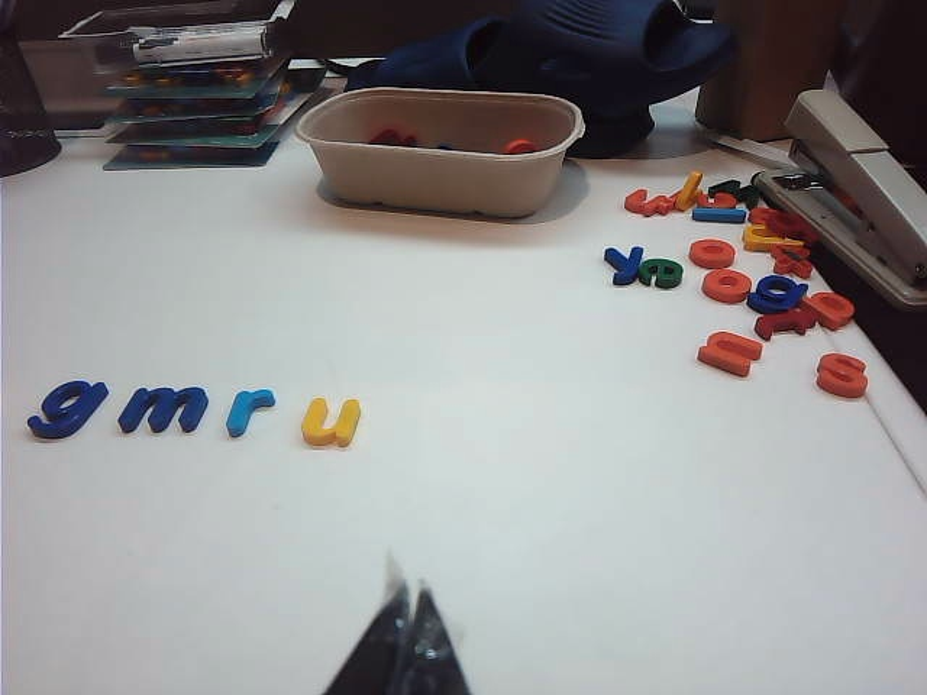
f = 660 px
Distance of the beige oval tray from the lens? Report lengths in millimeters. Answer: 404 mm
Before I go further, how long is the beige oval tray? Report lengths in millimeters. Answer: 163 mm
